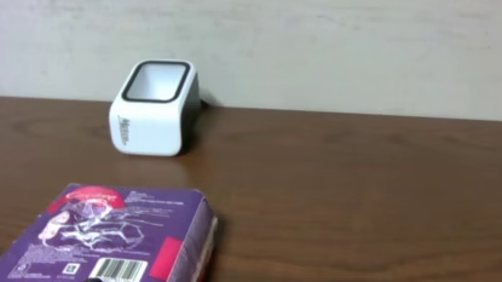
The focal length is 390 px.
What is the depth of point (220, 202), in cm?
40.5
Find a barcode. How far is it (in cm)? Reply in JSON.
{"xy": [120, 271], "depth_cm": 24.1}
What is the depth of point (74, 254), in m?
0.254
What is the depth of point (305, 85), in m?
0.574
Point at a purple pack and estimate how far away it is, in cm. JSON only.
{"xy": [126, 236], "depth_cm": 26.7}
